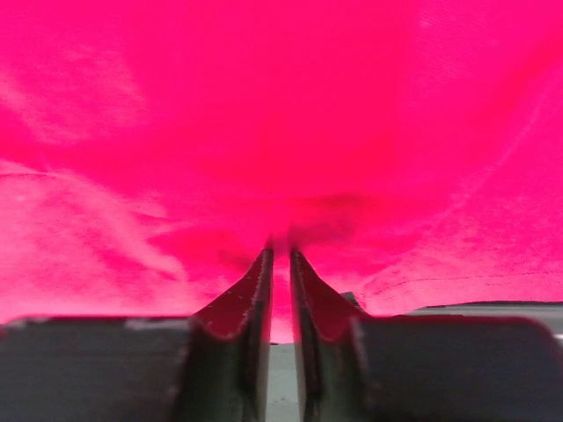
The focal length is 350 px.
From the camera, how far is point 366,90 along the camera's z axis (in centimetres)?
11.8

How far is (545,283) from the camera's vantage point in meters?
0.16

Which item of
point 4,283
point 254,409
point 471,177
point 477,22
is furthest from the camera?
point 4,283

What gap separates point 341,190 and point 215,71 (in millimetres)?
65

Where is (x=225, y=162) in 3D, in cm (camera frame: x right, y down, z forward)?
(-2.3, -2.0, 13.3)

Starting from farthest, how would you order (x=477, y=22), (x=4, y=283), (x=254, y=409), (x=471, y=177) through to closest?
(x=4, y=283), (x=471, y=177), (x=477, y=22), (x=254, y=409)

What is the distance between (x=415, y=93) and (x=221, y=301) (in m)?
0.09

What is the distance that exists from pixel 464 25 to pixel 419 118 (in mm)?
30

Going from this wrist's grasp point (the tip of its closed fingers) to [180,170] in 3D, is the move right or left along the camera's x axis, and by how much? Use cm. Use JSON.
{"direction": "left", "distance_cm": 3.9}

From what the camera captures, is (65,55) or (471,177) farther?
(471,177)

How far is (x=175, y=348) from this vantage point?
3.4 centimetres

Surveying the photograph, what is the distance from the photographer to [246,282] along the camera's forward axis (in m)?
0.11

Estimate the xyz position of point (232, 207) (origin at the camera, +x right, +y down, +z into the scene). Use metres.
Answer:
(-0.022, -0.003, 0.144)

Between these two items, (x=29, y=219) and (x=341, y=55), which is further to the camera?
(x=29, y=219)

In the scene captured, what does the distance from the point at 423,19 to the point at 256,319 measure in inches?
3.98

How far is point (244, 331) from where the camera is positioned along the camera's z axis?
6.6 centimetres

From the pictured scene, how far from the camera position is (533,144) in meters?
0.13

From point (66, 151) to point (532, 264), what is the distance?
204 mm

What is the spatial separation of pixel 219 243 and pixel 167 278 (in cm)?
3.1

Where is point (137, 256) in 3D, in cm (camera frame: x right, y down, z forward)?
(-6.6, 1.9, 15.4)

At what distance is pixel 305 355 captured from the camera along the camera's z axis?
72 mm

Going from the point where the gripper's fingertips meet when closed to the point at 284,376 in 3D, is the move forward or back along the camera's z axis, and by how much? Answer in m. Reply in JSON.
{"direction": "forward", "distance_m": 0.055}

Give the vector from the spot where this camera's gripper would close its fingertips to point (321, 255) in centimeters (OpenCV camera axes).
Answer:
(1.8, -0.1, 0.5)

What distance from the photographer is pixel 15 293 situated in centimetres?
15.8

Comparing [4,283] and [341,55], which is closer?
[341,55]

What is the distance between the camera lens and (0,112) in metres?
0.12

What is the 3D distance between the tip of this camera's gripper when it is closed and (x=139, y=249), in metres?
0.06
